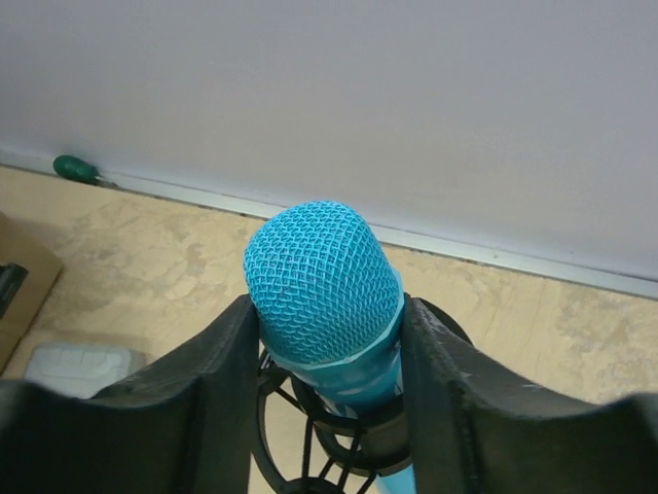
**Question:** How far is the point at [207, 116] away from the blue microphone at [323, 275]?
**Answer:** 41.8 centimetres

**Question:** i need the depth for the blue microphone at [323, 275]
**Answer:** 12.6 centimetres

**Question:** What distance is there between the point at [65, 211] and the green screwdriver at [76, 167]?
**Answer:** 6.8 centimetres

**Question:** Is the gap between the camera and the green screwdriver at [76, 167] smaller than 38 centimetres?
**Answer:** nope

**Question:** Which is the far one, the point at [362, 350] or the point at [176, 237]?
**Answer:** the point at [176, 237]

